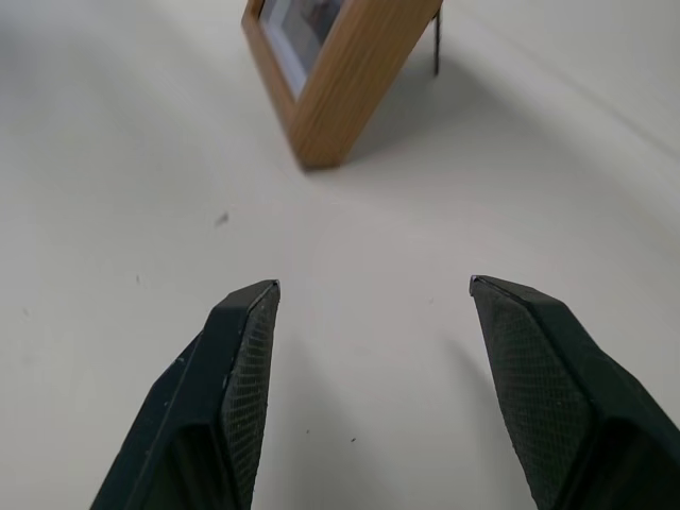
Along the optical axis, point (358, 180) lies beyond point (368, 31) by 48 mm.
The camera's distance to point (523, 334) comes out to 76 mm.
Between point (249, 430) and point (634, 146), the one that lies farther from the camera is point (634, 146).
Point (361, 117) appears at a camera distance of 184 mm.
